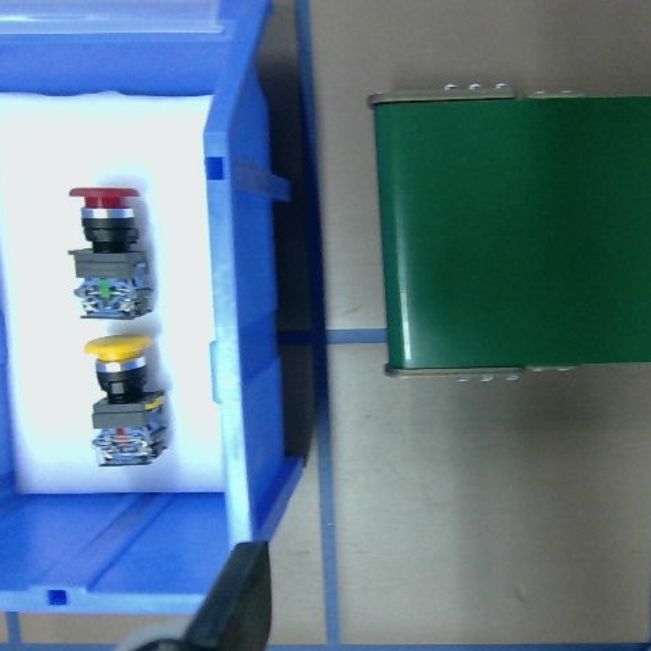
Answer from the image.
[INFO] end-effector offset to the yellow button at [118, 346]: Left 0.198 m; up 0.020 m; forward 0.228 m
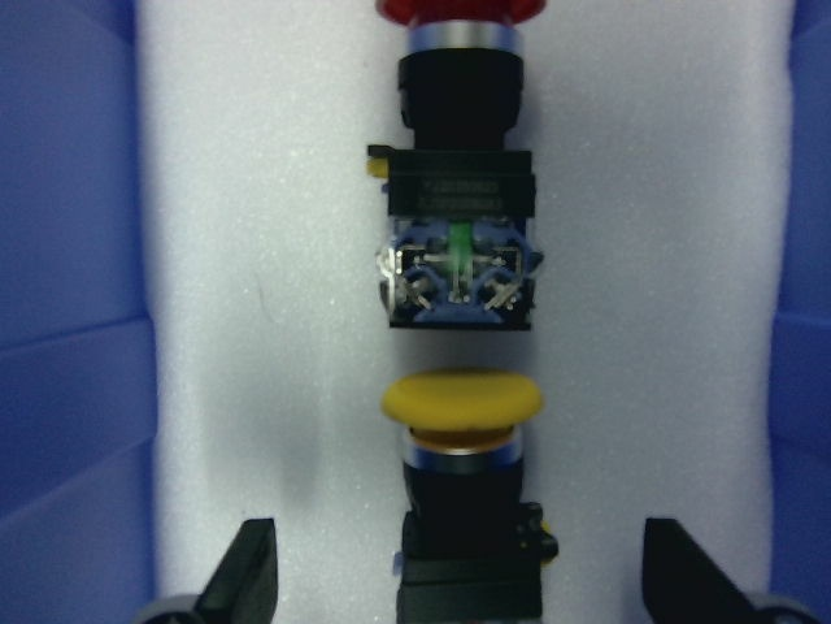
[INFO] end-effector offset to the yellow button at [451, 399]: Left 0.005 m; up 0.039 m; back 0.012 m
